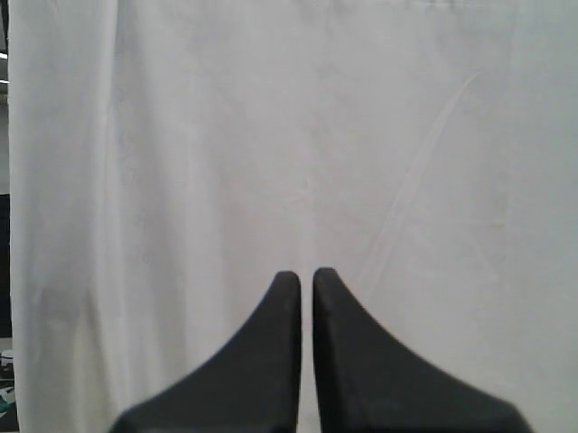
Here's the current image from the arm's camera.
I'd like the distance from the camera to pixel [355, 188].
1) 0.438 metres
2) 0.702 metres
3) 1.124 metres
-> 2
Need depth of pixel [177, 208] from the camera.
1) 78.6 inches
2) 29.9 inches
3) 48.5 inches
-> 2
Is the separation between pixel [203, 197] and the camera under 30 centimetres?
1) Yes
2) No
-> 2
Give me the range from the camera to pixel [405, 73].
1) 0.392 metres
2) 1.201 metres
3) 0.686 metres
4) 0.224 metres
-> 3
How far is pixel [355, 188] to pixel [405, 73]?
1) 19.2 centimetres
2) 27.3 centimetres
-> 1
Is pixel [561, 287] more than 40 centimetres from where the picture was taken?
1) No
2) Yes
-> 2
